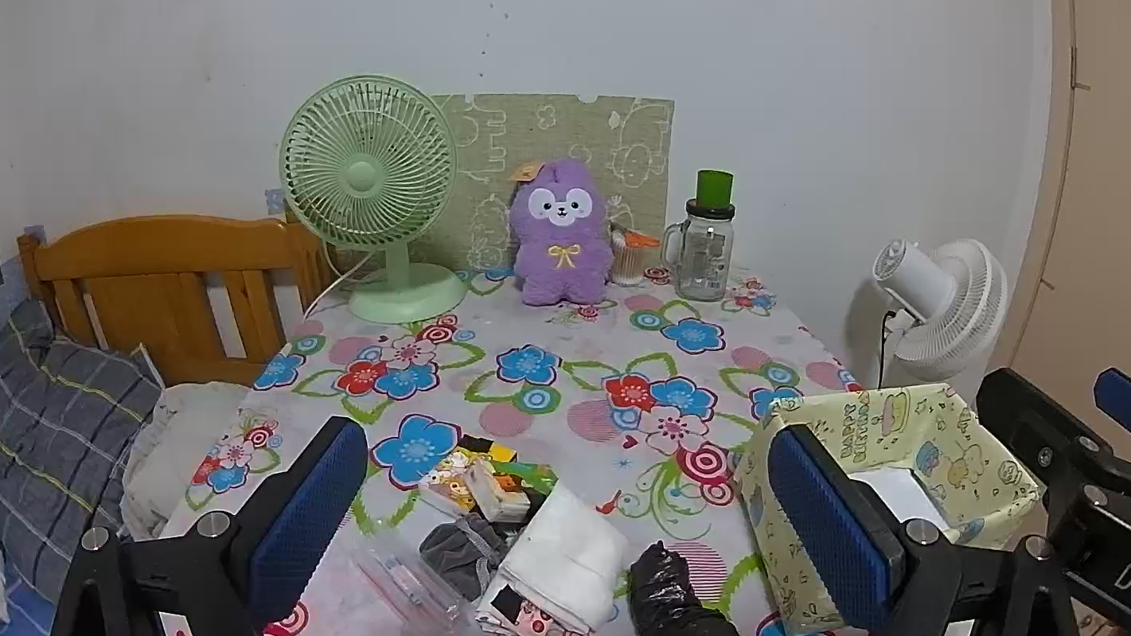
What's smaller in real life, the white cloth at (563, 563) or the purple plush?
the white cloth
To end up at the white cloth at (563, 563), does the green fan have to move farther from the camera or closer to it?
closer
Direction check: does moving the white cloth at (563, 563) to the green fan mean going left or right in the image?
left
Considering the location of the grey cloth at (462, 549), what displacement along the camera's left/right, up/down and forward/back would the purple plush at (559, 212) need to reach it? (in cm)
left 5.9 cm / down 27.5 cm / back 40.1 cm
